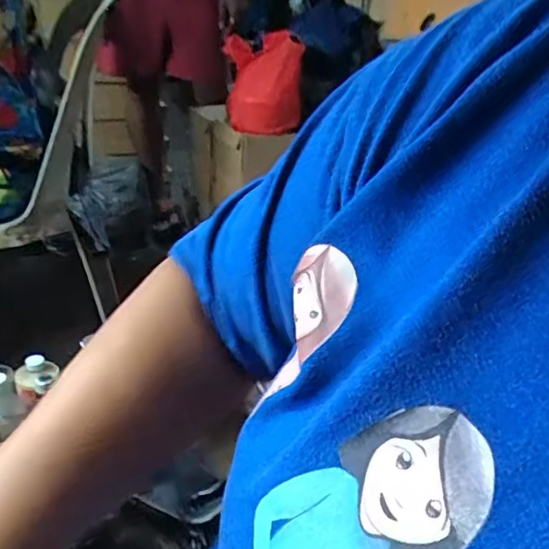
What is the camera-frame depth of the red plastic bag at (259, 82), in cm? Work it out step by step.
Edges: (270, 32), (270, 135)
Physical span across the view ≈ 20.5 cm
Span in the image = 135 − 32 = 103 px
Focal length ≈ 550 px
Distance = focal length × physical span / span in the image = 550 × 20.5 / 103 = 109.5 cm
